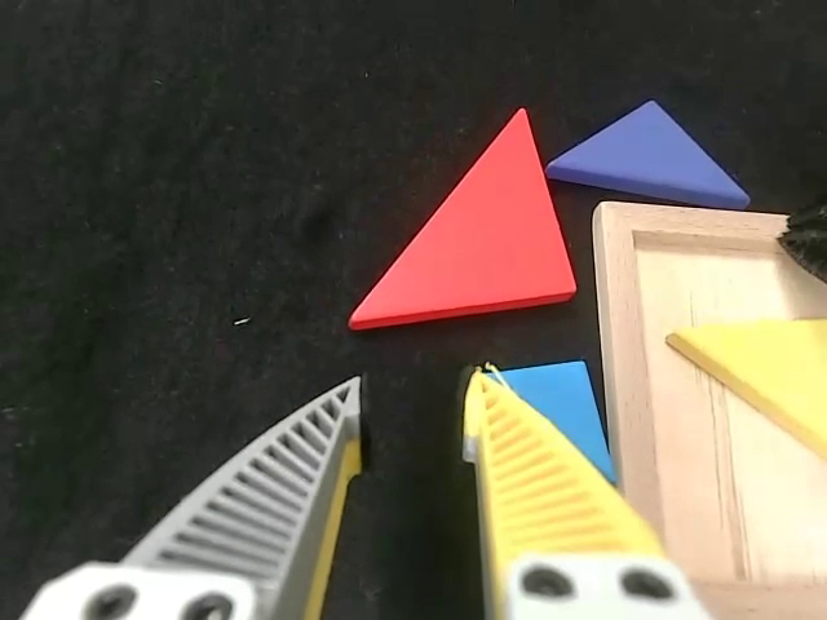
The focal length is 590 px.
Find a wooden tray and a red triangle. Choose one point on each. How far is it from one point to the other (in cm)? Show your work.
Wooden tray: pixel (730, 491), depth ~ 15.8 cm
Red triangle: pixel (489, 252), depth ~ 17.1 cm
Gap across the image ~ 9.0 cm
Depth gap = 17.1 - 15.8 = 1.3 cm
Total distance = sqrt(gap across the image**2 + depth gap**2) = sqrt(9.0**2 + 1.3**2) = 9.1 cm
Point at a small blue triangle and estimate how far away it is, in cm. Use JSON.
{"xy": [644, 155], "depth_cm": 19.2}
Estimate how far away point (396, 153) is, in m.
0.194
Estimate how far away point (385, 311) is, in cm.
16.4
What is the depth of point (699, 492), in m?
0.157
